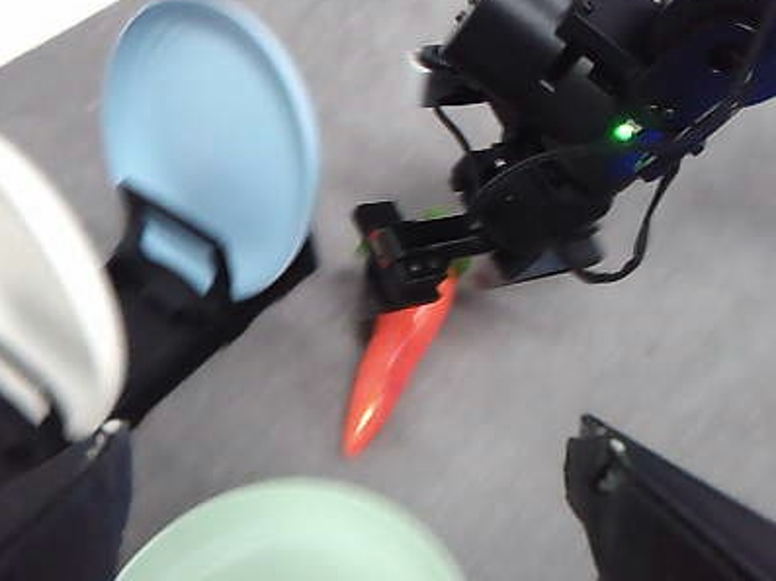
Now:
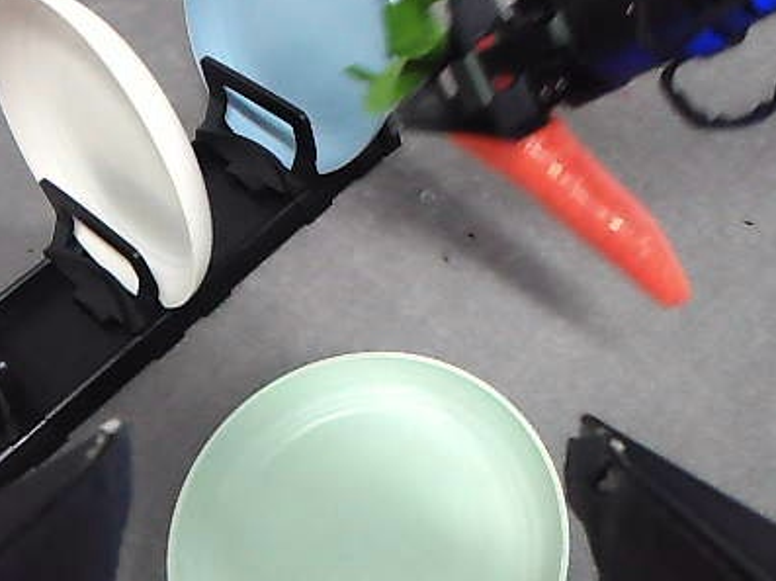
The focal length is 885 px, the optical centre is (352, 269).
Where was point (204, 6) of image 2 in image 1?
[123, 131]
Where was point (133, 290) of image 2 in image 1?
[39, 418]
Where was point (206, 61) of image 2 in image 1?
[122, 186]
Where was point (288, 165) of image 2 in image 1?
[204, 289]
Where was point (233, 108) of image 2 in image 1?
[150, 232]
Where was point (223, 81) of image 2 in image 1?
[141, 205]
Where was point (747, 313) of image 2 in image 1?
[654, 440]
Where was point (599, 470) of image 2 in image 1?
on the gripper
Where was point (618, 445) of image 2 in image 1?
on the gripper
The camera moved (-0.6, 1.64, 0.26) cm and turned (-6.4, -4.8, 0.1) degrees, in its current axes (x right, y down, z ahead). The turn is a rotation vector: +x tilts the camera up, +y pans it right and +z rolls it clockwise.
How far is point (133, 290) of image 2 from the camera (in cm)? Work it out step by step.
Match in image 1: (39, 418)
Lens distortion: small
With the camera's turn undone = (39, 418) rotated by (6.4, 4.8, -0.1) degrees = (124, 316)
Disparity in y = 316 - 290 = 26 px
Pixels from centre = 316 - 269 = 47 px
Depth = (focal length · move down - pixels from centre · move ahead) / disparity = (885 · 1.64 - 47 · 0.26) / 26 = (1451.4 - 12.22) / 26 = 1439.18 / 26 = 55.4 cm
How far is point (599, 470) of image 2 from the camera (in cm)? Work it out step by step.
Match in image 1: it moves with the camera, so can't triangulate
Estimated depth ≈ 12.0 cm
